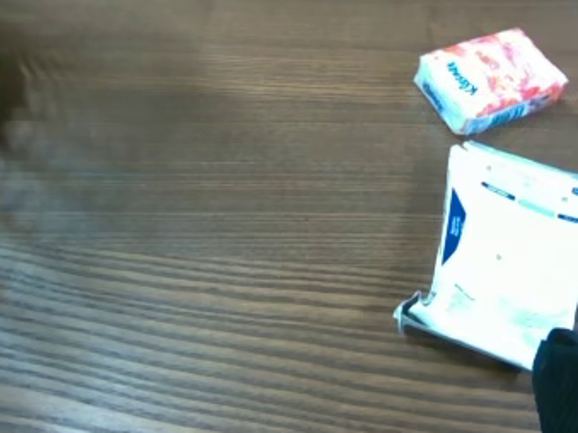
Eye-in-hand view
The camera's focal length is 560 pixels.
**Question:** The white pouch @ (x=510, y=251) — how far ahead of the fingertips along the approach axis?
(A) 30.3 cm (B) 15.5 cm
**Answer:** B

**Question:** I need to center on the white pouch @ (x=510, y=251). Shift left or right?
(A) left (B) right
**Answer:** B

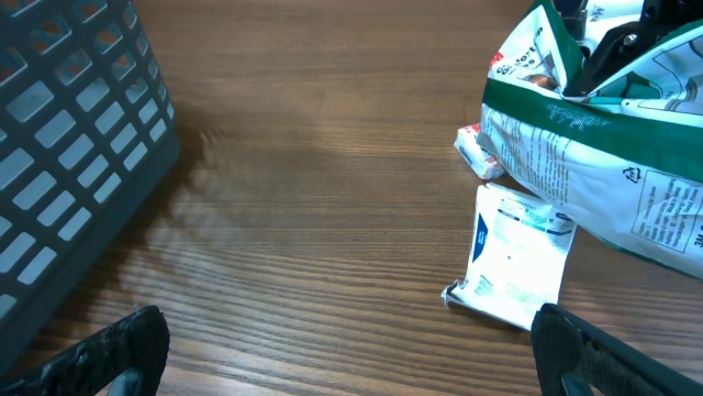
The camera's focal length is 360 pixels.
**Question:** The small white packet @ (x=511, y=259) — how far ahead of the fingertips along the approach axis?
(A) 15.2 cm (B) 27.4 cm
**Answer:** A

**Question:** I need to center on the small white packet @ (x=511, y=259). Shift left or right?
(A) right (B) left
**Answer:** A

